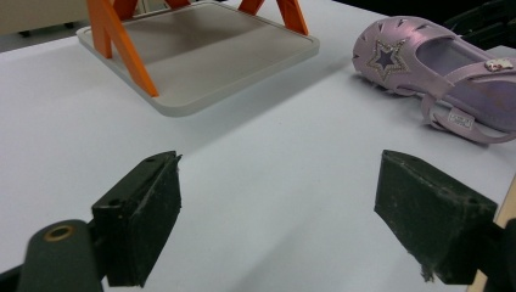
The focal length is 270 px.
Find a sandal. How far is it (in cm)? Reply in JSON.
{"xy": [413, 57], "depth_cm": 24.0}
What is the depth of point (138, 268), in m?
0.066
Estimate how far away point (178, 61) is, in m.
0.310
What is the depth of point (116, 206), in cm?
6.2
